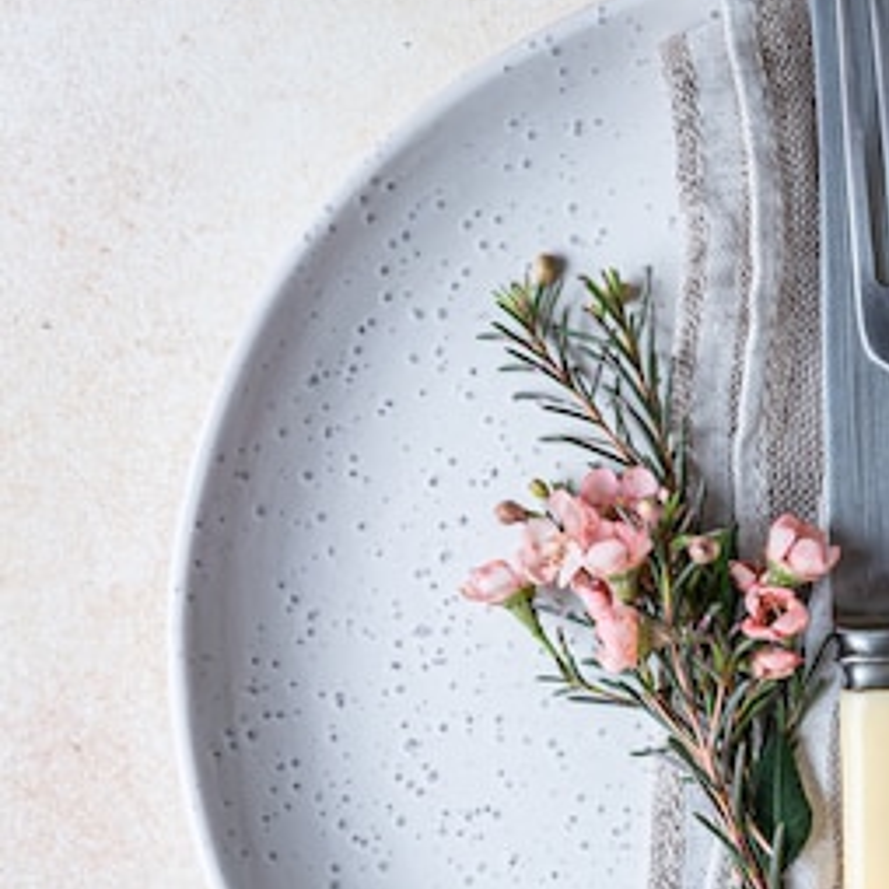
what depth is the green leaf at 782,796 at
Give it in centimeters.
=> 52.7
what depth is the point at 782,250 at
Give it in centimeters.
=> 53.7
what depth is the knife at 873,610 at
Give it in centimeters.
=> 52.5
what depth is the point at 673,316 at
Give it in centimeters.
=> 55.4
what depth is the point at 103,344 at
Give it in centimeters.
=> 58.3
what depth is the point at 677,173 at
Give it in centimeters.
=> 54.5
